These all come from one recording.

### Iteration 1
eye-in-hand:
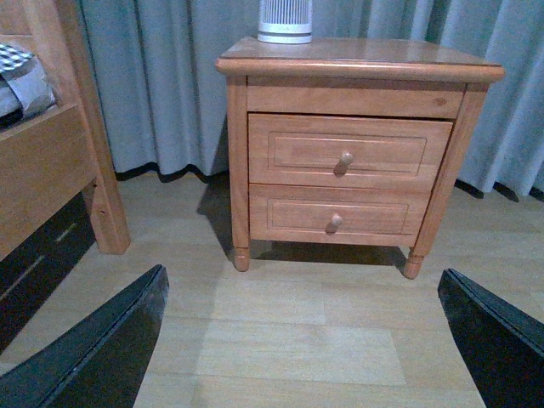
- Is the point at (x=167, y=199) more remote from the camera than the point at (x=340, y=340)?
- Yes
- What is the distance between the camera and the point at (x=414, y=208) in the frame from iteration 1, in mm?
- 662 mm

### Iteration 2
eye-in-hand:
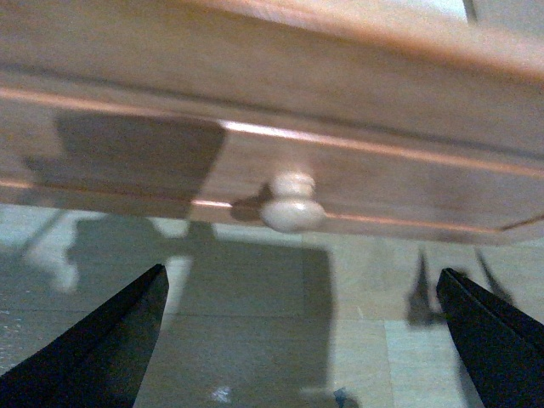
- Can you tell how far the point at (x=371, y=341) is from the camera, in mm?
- 374 mm

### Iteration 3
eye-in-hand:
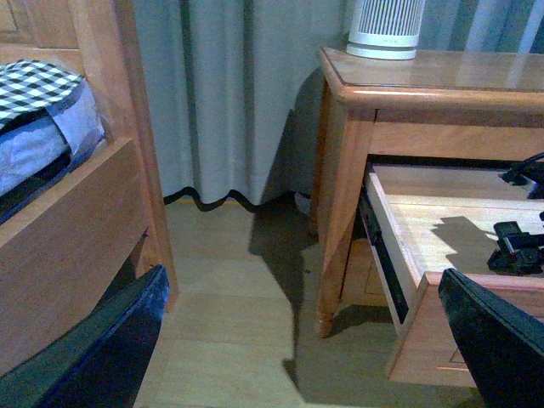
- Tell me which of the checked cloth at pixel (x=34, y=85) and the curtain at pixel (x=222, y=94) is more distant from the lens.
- The curtain
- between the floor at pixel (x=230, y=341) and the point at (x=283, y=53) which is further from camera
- The point at (x=283, y=53)
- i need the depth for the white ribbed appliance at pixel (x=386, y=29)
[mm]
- 570 mm
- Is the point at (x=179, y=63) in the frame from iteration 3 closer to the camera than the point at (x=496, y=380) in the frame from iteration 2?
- No
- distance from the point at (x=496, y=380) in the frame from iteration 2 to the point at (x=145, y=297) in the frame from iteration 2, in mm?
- 87 mm
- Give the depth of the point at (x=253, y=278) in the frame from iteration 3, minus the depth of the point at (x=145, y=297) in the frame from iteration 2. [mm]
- 694 mm
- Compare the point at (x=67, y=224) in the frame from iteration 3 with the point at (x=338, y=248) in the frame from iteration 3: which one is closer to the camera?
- The point at (x=67, y=224) in the frame from iteration 3
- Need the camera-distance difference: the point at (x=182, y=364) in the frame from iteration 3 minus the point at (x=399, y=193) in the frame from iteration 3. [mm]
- 107 mm
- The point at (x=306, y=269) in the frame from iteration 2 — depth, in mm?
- 385 mm
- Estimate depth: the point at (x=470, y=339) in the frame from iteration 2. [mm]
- 87 mm
